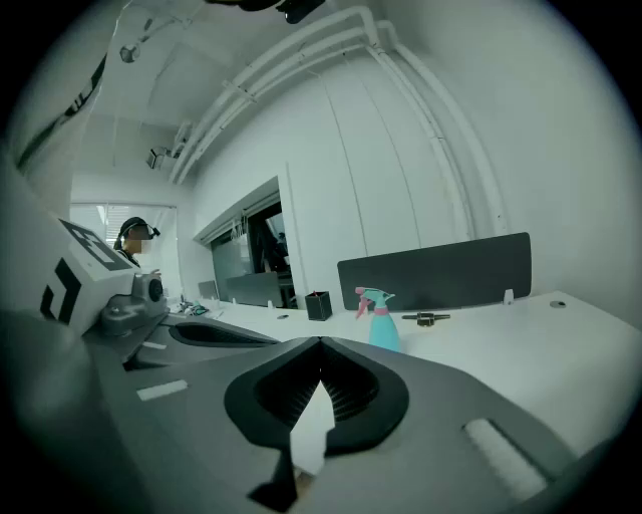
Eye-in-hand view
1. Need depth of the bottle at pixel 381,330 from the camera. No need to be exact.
298 millimeters
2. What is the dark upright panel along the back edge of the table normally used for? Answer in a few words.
Dividing or screening off desk space.
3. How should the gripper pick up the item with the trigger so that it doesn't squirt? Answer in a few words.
Grip its body, avoiding the trigger.
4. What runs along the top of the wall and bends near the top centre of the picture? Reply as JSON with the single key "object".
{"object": "white pipes"}
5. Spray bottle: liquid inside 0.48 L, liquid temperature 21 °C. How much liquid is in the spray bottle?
The spray bottle has 0.48 L of liquid in it.
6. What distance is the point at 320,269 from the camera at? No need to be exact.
1005 millimeters
